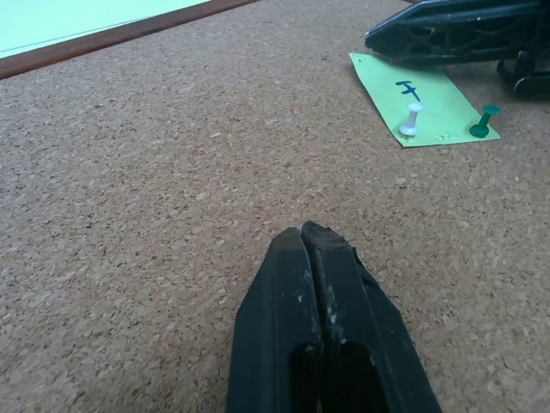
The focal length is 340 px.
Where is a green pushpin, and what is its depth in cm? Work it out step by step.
Location: (483, 121)
Opposite edges: (476, 136), (492, 105)
Size in pixels = sqrt((492 - 476)^2 + (136 - 105)^2) = 35 px
True size ≈ 1.4 cm
Distance from the camera = focal length * true size / size in pixels = 340 * 1.4 / 35 = 13.6 cm
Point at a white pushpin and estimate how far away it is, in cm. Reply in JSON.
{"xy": [411, 120], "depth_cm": 14.4}
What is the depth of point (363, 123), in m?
0.15
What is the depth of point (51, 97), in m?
0.16
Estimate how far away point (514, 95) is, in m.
0.18
